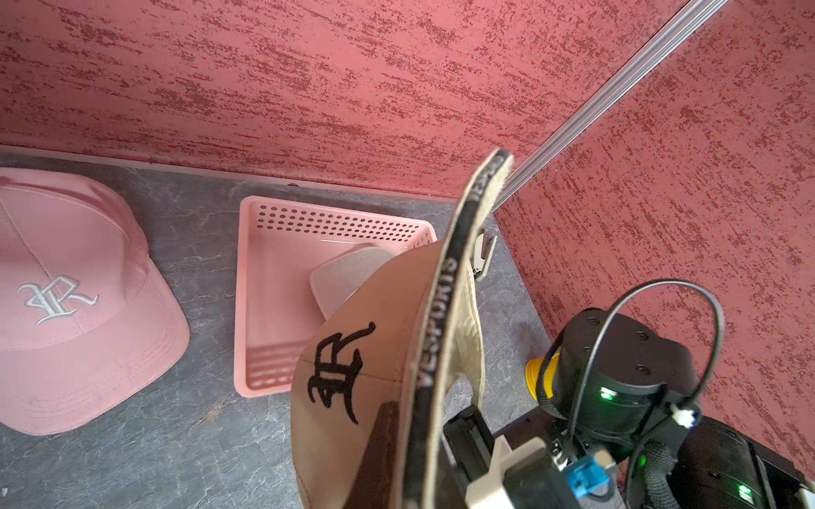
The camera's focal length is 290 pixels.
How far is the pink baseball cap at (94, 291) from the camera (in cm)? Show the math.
Physical span ≈ 24.0 cm
Edges: (94, 181), (94, 417)
Span in the image = 417 - 181 = 236 px
Depth = focal length · physical span / span in the image = 290 · 24.0 / 236 = 29.5 cm
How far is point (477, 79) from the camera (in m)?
0.523
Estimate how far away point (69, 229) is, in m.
0.287
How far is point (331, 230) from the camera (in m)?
0.518
